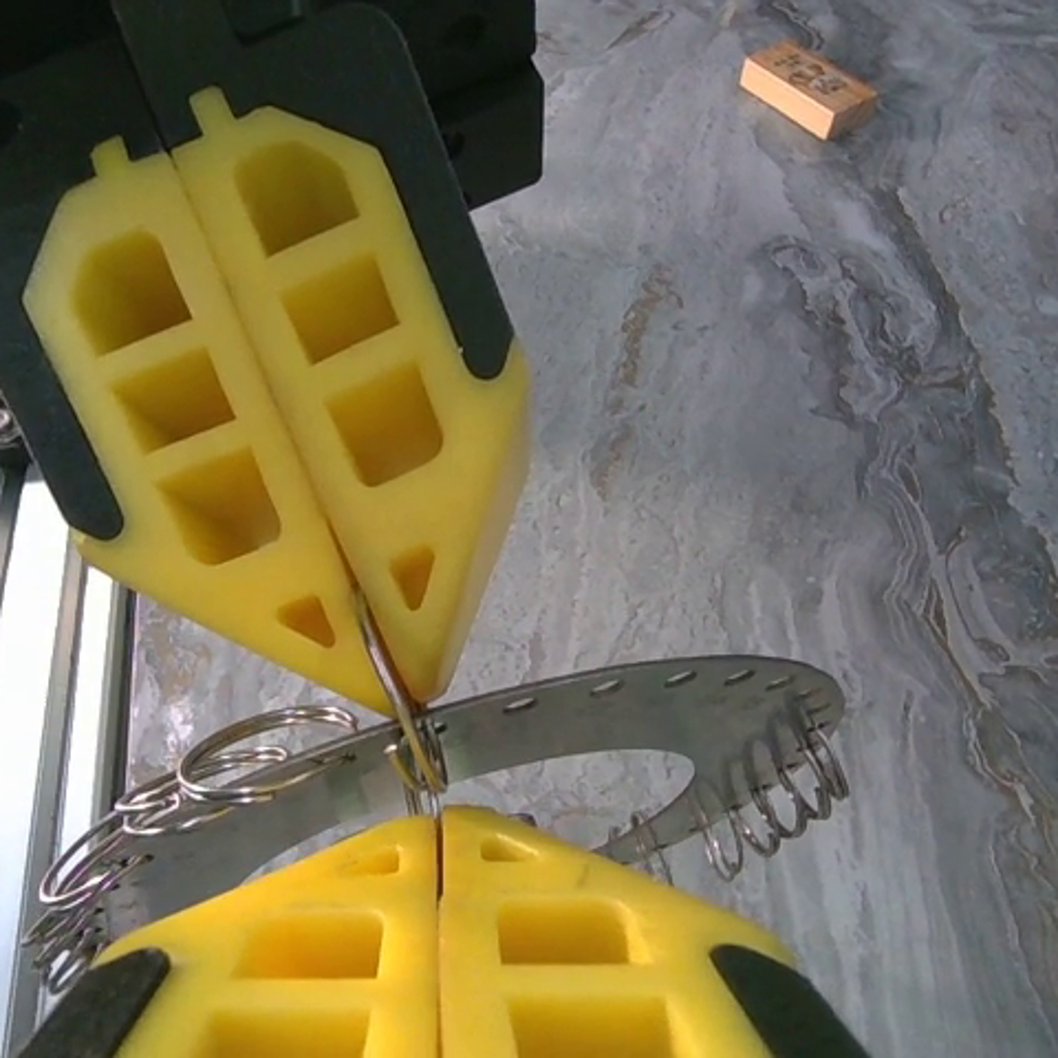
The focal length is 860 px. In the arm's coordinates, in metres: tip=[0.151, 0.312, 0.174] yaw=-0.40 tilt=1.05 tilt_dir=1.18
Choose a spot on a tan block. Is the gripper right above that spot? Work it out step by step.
Tan block: at (827, 100)
Spot straight below the gripper: (462, 1014)
Offset right in the image ≈ 0.187 m
Offset up in the image ≈ 0.368 m
Image right, in the arm's axes = (cos(yaw), sin(yaw)) = (cos(-0.40), sin(-0.40)) = (0.921, -0.389)
Image up, in the arm's axes = (-sin(yaw), cos(yaw)) = (0.389, 0.921)
Move = offset right × image right + offset up × image up = 0.187 × (0.921, -0.389) + 0.368 × (0.389, 0.921) = (0.315, 0.266) m
Target = tip + move = (0.151, 0.312) + (0.315, 0.266) = (0.466, 0.578) m
Distance to move = √(0.315² + 0.266²) = 0.412 m
Lined up (within 0.02 m)? 0.412 ≥ 0.02, so no
